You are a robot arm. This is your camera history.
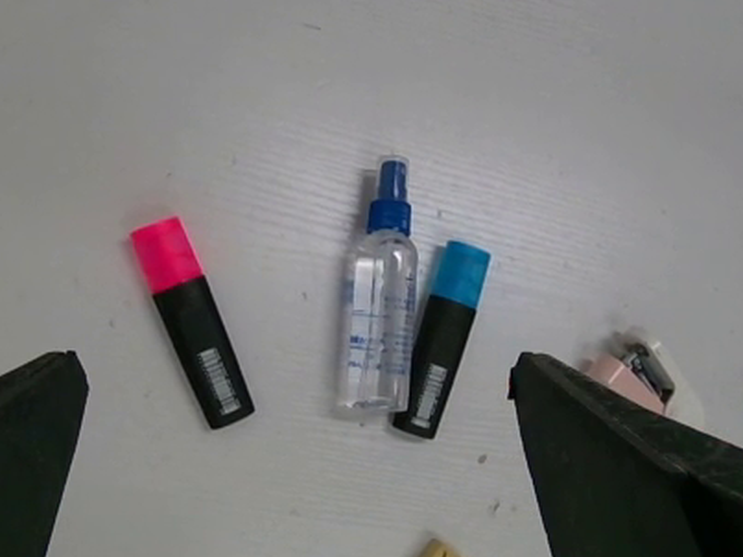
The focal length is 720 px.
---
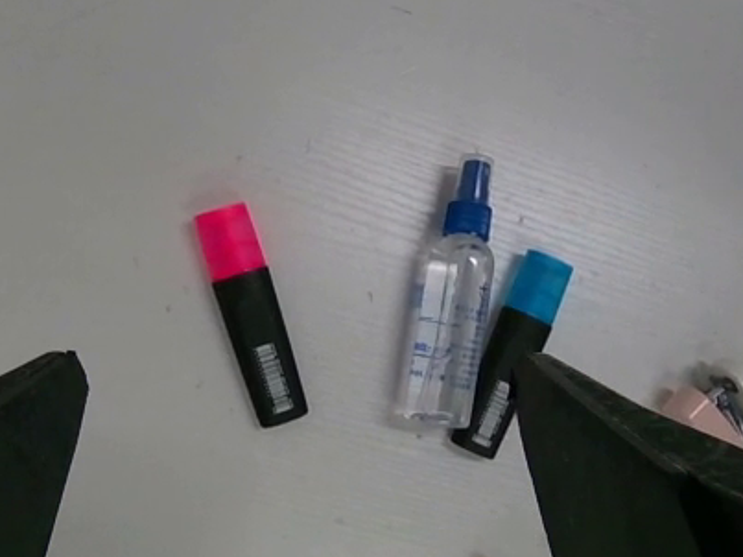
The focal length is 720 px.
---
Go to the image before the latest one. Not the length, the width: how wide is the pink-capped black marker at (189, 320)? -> Around 2.7 centimetres.
